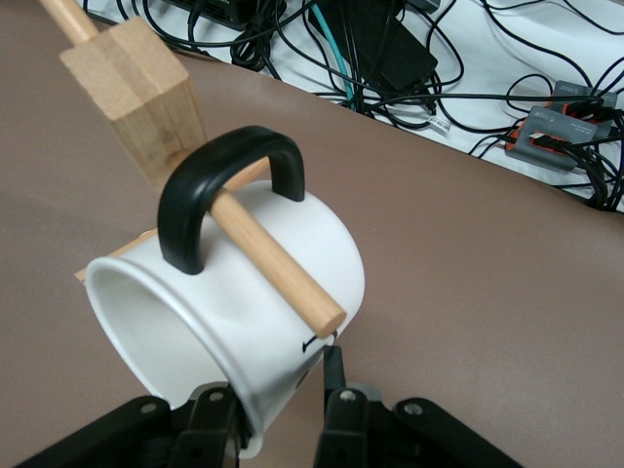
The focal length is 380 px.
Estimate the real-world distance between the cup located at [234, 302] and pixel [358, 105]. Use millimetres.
440 millimetres

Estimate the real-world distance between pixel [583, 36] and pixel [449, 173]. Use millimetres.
363 millimetres

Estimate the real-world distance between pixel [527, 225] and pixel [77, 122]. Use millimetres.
581 millimetres

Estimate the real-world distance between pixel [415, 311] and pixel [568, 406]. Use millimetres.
210 millimetres

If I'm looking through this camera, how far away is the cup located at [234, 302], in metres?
0.120 metres

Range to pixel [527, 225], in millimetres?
495 millimetres

